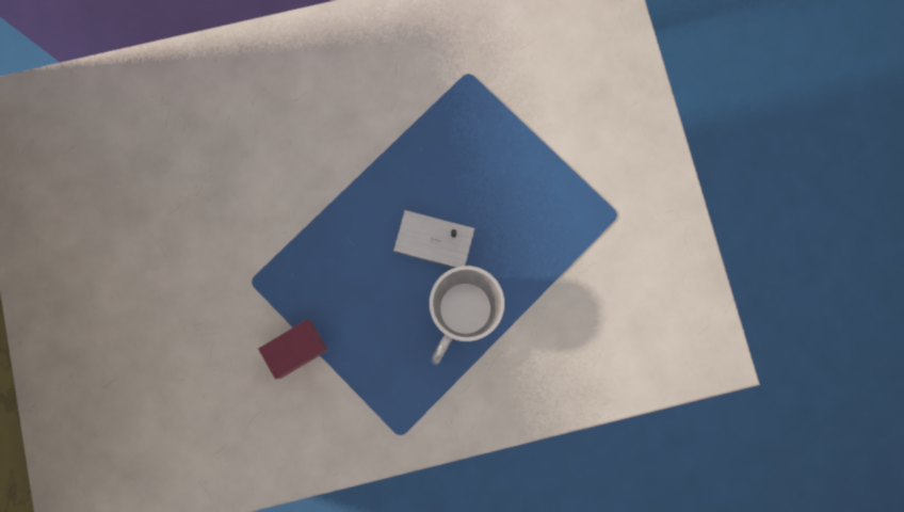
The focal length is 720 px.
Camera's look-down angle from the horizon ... 82°
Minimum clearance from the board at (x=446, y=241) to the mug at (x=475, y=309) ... 0.01 m
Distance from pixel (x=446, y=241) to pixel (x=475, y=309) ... 0.09 m
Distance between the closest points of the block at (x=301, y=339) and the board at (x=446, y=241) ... 0.13 m
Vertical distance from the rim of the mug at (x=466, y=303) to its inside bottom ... 0.08 m
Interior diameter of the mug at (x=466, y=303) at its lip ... 0.08 m
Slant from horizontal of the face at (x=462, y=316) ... 0°
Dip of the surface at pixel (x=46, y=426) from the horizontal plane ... 0°
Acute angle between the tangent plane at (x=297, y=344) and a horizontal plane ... 0°
